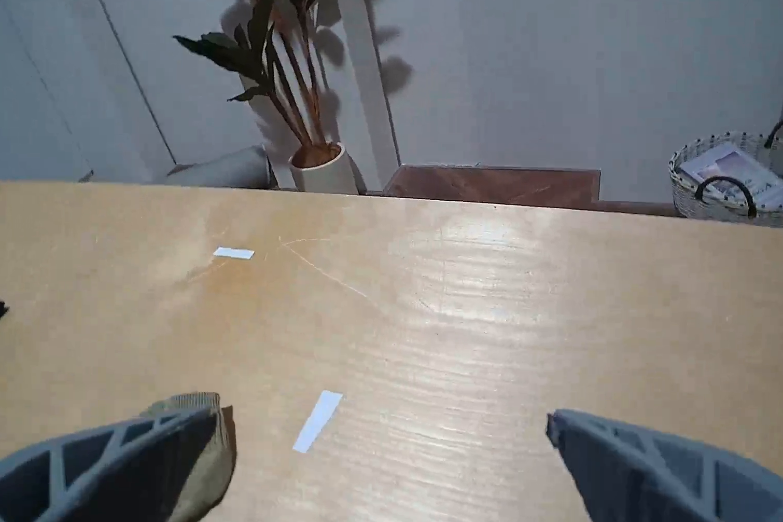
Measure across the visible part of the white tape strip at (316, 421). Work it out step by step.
True size ≈ 4.2 cm
Opposite edges: (300, 452), (333, 392)
Size in pixels = √((333 - 300)² + (452 - 392)²) = 68 px
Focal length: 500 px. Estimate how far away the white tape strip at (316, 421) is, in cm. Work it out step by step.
Distance from the camera = focal length · true size / size in pixels = 500 · 4.2 / 68 = 30.9 cm
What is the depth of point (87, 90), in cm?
223.7
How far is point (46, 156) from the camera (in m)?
2.38
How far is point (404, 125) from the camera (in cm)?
197.5
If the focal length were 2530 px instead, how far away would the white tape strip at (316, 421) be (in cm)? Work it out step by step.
Distance from the camera = focal length · true size / size in pixels = 2530 · 4.2 / 68 = 156.3 cm
